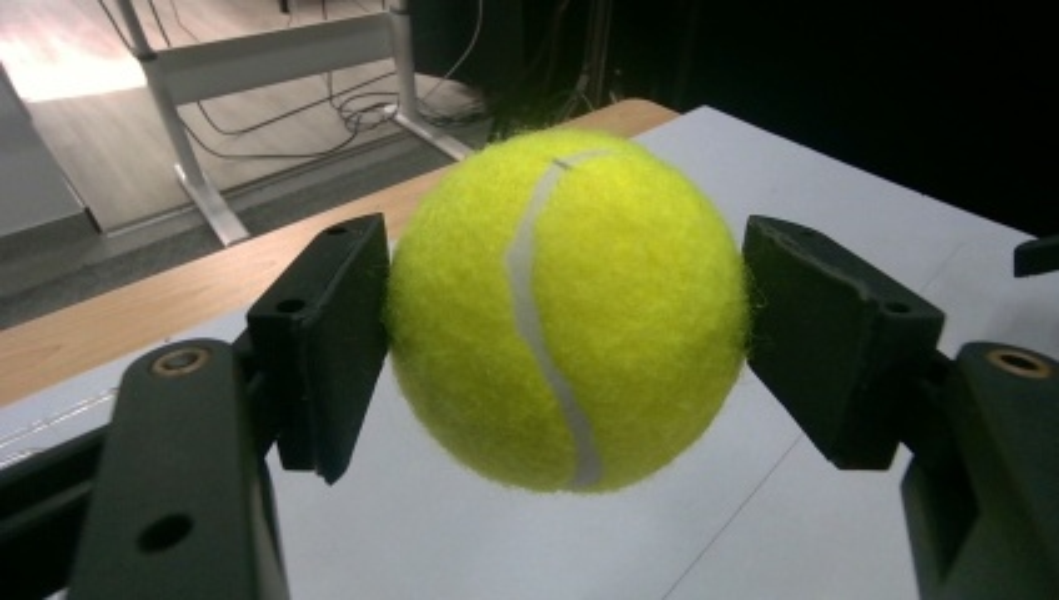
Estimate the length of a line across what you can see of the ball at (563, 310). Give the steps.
Physical size ≈ 6.6 cm
Opposite edges: (388, 310), (745, 310)
Apparent size = 745 - 388 = 357 px
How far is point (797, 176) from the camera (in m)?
0.533
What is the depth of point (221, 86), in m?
1.519
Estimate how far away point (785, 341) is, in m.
0.095
